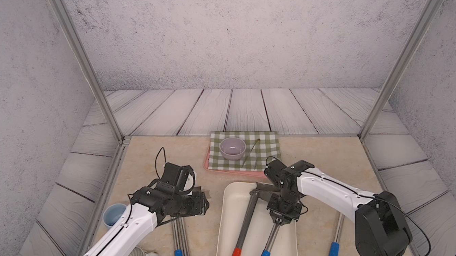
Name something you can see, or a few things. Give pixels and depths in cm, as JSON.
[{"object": "metal tongs on cloth", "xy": [257, 142], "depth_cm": 118.8}, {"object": "small purple bowl", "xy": [229, 147], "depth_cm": 114.0}, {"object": "green checkered cloth", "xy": [256, 142], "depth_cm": 118.8}]
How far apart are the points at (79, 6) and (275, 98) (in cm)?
78.3
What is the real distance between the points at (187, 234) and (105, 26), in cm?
77.9
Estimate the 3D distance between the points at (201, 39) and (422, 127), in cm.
83.9
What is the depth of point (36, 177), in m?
0.727
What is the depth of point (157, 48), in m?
0.947
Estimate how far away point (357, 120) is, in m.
1.211
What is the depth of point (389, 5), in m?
0.839
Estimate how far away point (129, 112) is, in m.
1.162
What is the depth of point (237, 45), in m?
0.942
